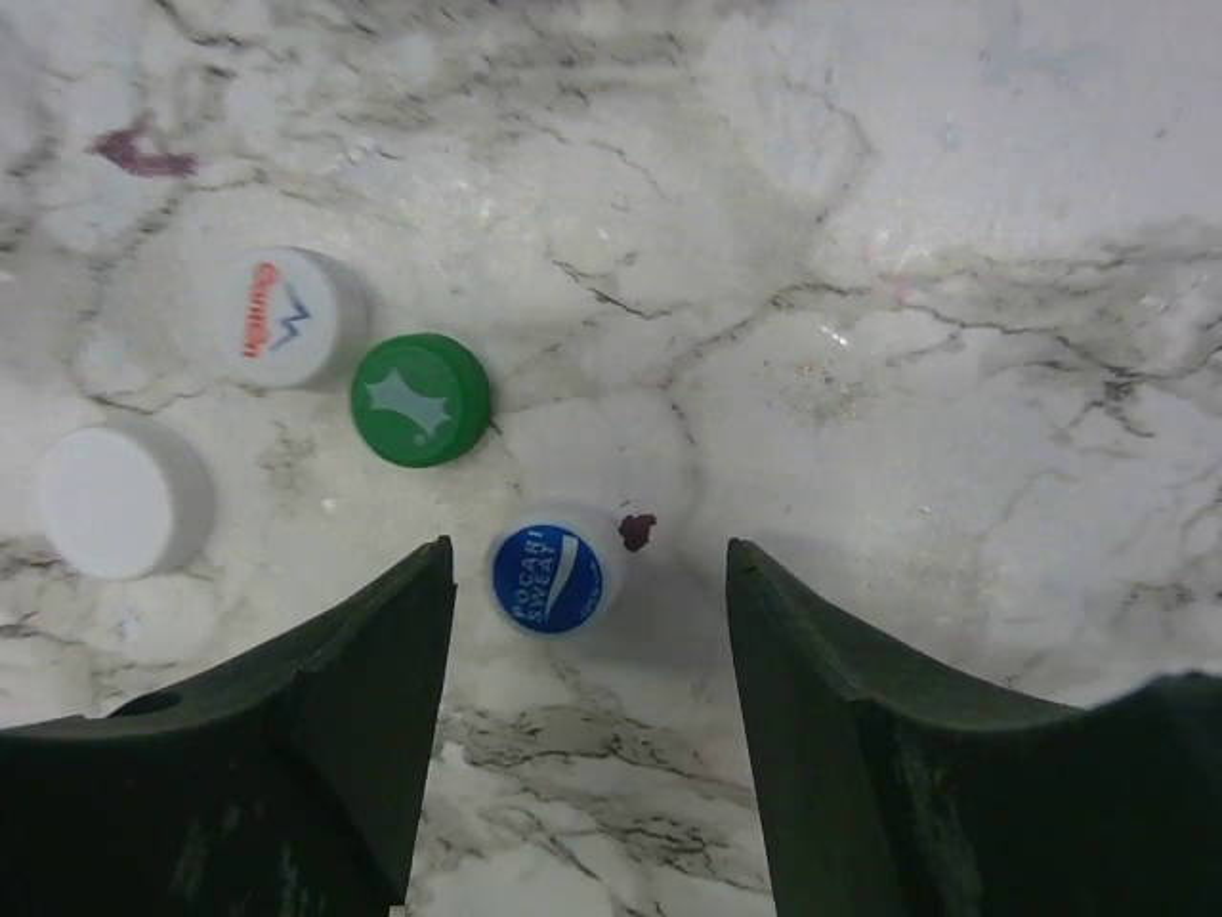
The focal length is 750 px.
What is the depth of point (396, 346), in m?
0.162
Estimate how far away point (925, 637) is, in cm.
16.6
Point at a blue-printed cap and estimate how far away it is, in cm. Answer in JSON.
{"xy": [548, 579], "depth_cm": 15.6}
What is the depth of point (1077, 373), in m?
0.153
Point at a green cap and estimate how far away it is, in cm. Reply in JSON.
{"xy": [422, 400], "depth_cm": 16.1}
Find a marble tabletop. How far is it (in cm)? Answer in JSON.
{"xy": [993, 287], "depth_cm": 15.2}
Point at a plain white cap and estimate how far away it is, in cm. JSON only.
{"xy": [121, 501], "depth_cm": 18.0}
